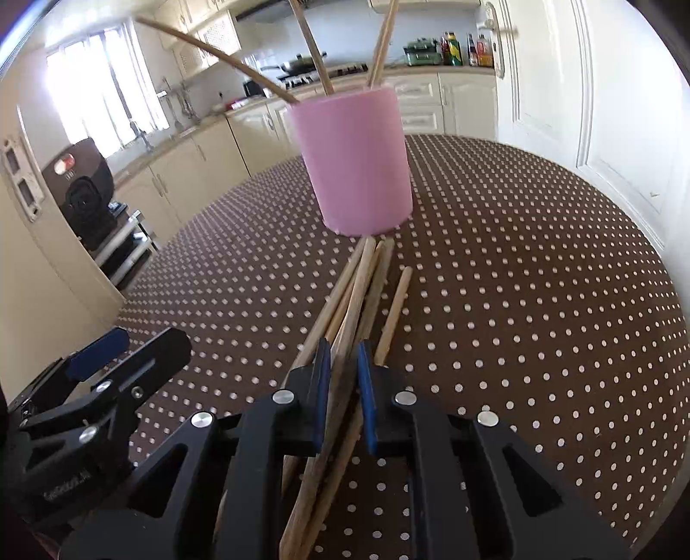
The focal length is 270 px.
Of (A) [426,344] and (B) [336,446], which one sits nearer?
(B) [336,446]

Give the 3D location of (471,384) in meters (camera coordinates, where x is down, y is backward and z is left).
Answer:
(0.048, -0.111, -0.061)

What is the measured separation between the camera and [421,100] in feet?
4.295

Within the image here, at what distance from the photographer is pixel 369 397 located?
80 millimetres

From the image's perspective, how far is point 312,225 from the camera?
234 millimetres

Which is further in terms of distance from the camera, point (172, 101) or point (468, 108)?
point (172, 101)

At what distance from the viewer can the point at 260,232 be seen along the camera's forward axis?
24.9 cm

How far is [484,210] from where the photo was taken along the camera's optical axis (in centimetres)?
19.8

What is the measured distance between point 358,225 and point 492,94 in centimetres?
166.1

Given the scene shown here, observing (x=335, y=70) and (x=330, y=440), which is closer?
(x=330, y=440)

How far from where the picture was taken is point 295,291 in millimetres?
182

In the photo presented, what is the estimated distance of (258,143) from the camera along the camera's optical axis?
1.806m

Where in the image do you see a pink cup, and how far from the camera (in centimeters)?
(354, 164), 16.4 centimeters

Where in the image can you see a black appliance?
(86, 194)

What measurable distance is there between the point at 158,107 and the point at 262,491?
263.0 centimetres

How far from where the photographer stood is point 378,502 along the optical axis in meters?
0.084

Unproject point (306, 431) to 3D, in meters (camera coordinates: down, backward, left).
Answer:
(0.042, -0.066, 0.011)

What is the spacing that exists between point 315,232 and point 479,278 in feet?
0.448

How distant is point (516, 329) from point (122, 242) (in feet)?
3.172
